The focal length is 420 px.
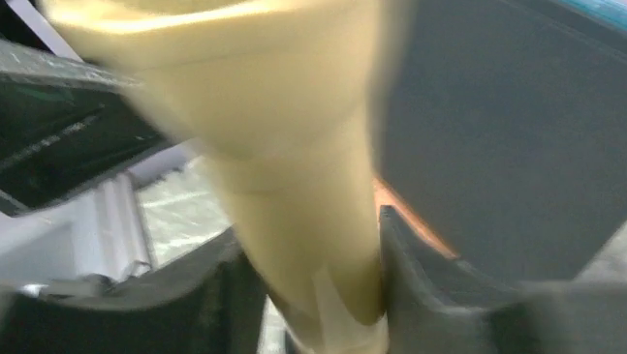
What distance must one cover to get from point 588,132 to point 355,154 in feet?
0.966

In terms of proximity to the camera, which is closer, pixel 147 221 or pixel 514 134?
pixel 514 134

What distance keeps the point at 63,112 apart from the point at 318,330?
0.113 metres

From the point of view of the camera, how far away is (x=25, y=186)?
0.160 meters

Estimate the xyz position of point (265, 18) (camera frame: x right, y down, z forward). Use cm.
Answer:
(-0.7, -2.4, 6.4)

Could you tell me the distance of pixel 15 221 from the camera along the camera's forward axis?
678 mm

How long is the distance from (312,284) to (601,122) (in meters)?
0.290

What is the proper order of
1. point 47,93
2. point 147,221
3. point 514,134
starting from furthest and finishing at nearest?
point 147,221, point 514,134, point 47,93

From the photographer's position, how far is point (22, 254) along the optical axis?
0.642m

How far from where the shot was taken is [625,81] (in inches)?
10.72

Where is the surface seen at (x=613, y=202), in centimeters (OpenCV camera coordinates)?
(22.9, 2.0, 30.5)

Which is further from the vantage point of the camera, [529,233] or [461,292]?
[529,233]

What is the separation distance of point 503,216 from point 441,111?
122mm

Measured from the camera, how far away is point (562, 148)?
327 millimetres

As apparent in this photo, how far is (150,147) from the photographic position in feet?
0.540

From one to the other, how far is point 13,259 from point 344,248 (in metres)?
0.702

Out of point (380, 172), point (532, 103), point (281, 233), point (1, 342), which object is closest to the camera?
point (1, 342)

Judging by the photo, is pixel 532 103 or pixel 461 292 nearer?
pixel 461 292

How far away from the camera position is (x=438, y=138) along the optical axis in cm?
44.3

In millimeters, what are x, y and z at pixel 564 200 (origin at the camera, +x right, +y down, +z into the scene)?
(211, 20, 339)

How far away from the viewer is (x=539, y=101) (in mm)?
331

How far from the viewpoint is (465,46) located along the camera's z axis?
376 mm
